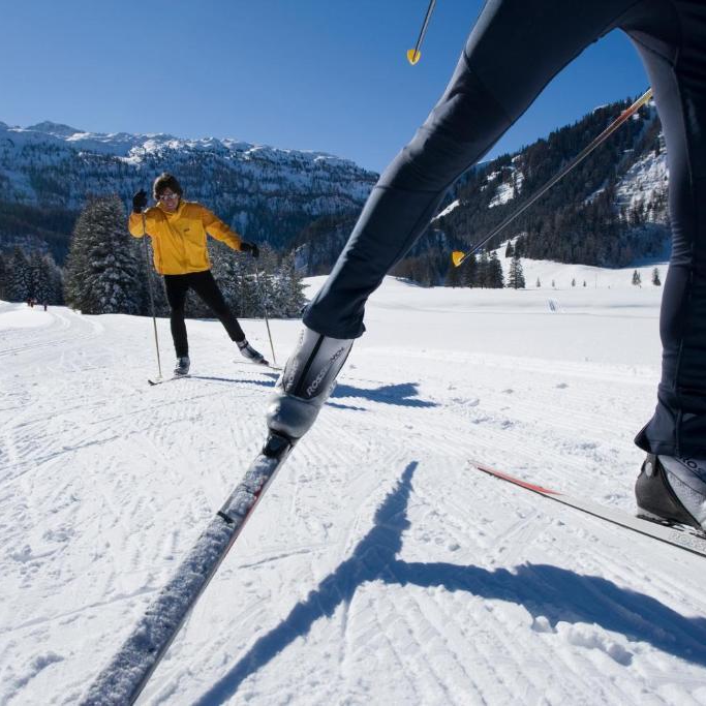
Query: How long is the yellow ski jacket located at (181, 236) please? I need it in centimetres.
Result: ~97.2 centimetres
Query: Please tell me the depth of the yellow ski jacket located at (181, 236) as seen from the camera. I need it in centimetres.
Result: ~497.8 centimetres
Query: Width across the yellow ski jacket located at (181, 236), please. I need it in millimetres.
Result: ~617 millimetres
